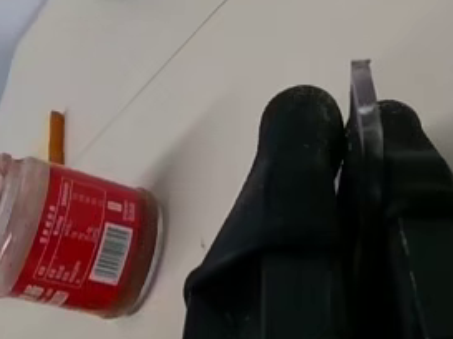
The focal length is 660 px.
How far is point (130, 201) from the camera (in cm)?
28.5
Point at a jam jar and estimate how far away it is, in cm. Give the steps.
Position in the image: (42, 233)
Endpoints: (35, 300), (72, 170)
Span in pixels = sqrt((72 - 35)**2 + (300 - 170)**2) = 135 px
Physical span ~ 5.4 cm
Distance from the camera = focal length * physical span / span in pixels = 660 * 5.4 / 135 = 26.4 cm
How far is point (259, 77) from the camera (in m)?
0.261
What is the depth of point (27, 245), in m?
0.255
